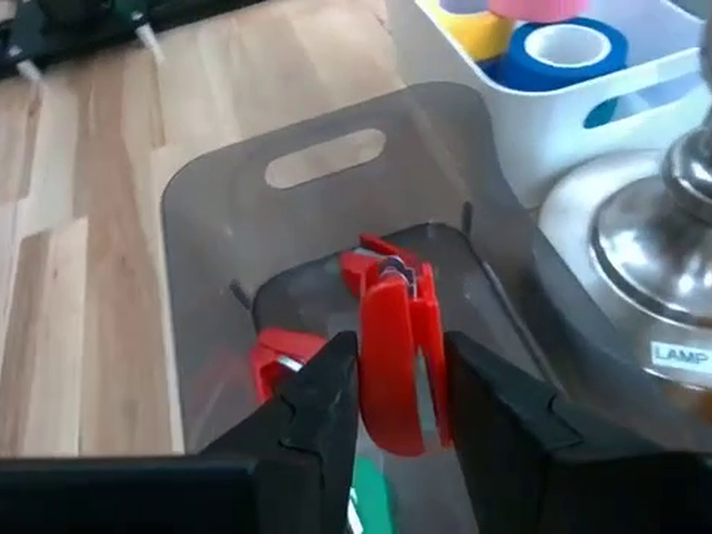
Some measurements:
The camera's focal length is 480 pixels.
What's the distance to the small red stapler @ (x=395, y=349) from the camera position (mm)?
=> around 95 mm
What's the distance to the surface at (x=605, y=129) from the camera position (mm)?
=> around 223 mm
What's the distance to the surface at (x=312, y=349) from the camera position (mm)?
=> around 212 mm
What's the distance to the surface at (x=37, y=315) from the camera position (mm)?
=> around 272 mm
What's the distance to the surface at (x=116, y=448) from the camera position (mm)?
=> around 219 mm
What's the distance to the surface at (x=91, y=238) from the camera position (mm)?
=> around 301 mm
